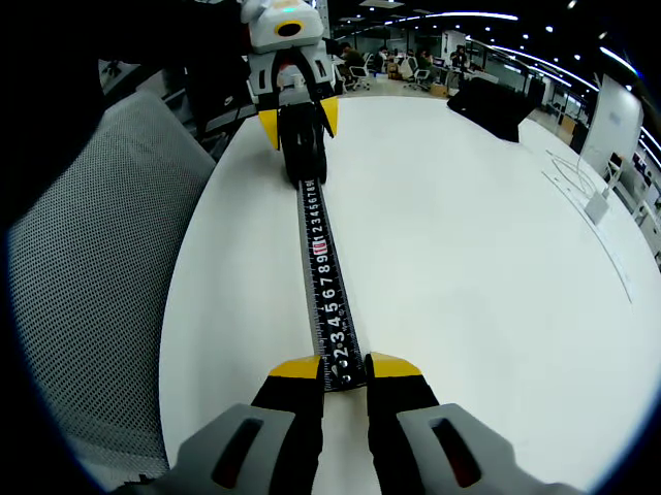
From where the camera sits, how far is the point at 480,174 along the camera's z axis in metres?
0.239

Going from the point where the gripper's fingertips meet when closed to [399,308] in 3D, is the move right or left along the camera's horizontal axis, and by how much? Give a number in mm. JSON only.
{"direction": "right", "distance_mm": 37}

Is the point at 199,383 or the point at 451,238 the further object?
the point at 451,238

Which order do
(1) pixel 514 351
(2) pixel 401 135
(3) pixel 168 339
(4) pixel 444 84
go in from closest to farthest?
(1) pixel 514 351
(3) pixel 168 339
(2) pixel 401 135
(4) pixel 444 84

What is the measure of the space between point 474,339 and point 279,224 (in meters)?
0.192

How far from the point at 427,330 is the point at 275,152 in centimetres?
31.3

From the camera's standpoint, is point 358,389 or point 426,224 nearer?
point 358,389

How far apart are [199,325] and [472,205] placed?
0.283m

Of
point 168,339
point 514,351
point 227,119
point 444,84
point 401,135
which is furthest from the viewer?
point 444,84

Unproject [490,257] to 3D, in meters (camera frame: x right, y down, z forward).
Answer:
(0.133, 0.004, 0.161)

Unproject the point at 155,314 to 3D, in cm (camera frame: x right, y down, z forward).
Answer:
(-18.7, 6.2, 15.8)

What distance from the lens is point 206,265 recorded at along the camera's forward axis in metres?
0.178

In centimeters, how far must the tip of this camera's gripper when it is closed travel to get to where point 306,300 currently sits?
4.8

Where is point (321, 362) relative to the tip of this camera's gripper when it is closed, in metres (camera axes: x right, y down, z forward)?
(-0.013, -0.009, -0.029)

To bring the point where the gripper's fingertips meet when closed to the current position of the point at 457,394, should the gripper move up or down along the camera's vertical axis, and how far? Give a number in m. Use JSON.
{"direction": "down", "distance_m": 0.027}

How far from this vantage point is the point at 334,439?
9.4 centimetres

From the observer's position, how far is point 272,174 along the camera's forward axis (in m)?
0.260

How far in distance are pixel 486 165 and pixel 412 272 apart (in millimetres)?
242

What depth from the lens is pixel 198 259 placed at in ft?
0.603

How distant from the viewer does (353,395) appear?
111mm

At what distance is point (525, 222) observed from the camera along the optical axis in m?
0.184

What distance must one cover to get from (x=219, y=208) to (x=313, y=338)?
0.629 feet

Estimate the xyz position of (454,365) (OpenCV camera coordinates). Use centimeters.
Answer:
(7.5, 7.3, 11.4)

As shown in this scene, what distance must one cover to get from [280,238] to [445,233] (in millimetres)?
149

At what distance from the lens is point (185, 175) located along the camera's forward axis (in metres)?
0.252

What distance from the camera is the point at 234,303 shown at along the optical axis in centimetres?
15.3
